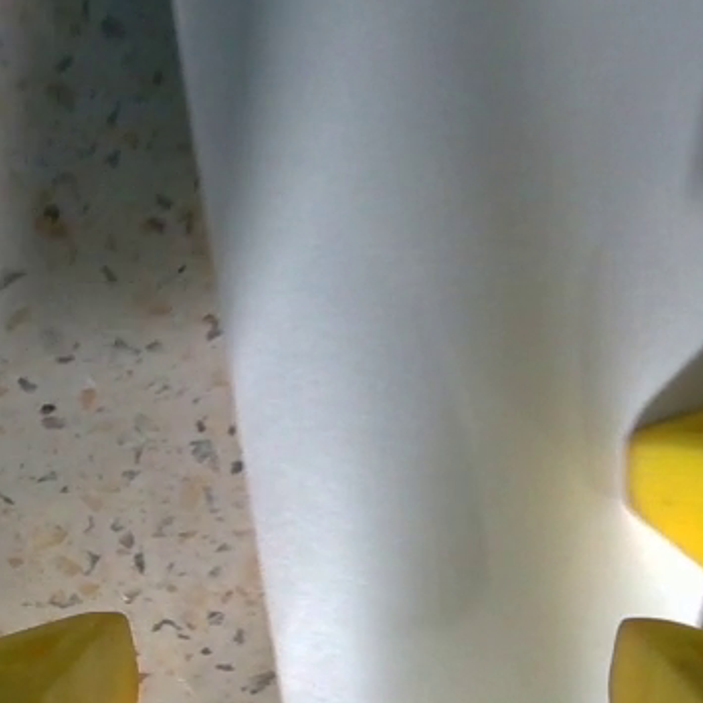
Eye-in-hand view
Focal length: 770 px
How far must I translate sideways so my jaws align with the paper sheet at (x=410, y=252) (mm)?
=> About 5 mm right, I think.
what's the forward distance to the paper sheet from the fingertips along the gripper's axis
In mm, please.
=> 42 mm or so.
